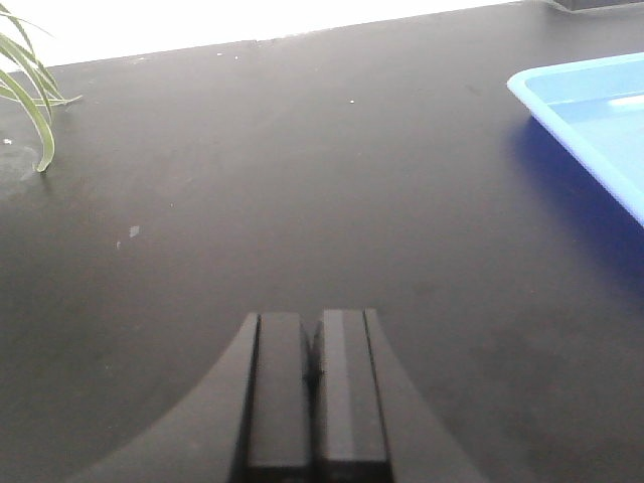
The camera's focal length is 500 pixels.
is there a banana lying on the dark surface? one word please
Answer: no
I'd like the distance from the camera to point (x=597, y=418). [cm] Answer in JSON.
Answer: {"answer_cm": 22.2}
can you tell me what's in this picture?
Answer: a gripper with two dark fingers points out over a mostly empty dark tabletop, with a light blue tray-like object at the right and some long thin green leaves at the top left.
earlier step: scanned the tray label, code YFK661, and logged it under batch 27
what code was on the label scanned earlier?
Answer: the label code was YFK661.
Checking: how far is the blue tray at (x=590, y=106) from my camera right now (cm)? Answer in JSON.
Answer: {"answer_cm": 45.0}
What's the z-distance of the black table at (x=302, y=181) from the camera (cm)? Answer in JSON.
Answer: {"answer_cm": 41.8}
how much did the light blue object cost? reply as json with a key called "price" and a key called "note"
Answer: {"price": null, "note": "can't tell the price from a photo"}
